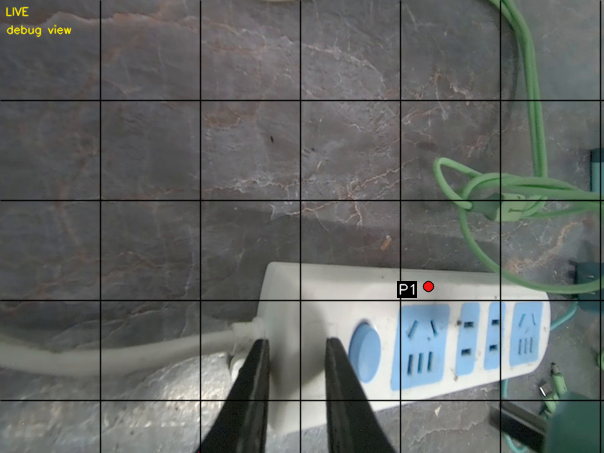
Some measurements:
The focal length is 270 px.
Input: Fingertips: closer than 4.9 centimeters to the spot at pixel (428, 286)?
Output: No
